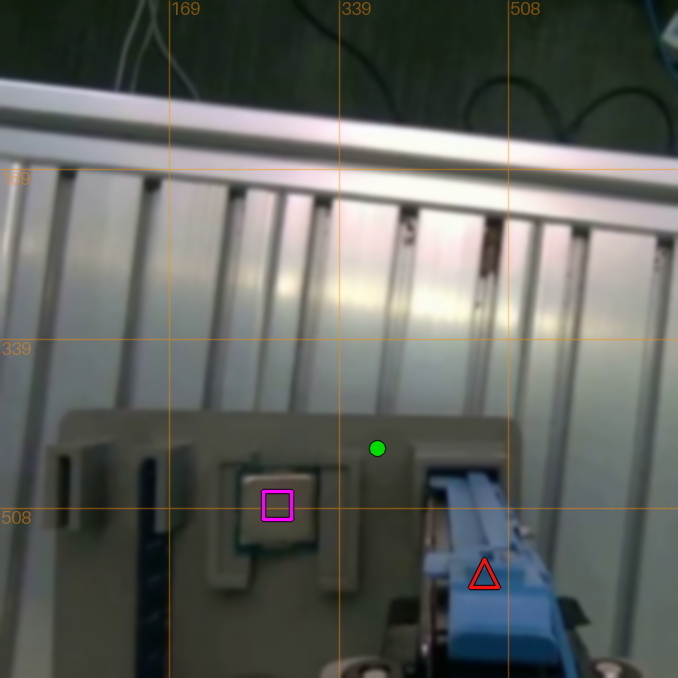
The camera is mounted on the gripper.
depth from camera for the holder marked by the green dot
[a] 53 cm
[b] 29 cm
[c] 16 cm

b

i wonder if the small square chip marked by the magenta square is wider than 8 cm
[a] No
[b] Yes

a

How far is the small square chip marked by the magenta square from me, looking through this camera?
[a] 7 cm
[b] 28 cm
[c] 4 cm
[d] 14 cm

b

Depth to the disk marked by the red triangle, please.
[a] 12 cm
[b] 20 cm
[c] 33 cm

a

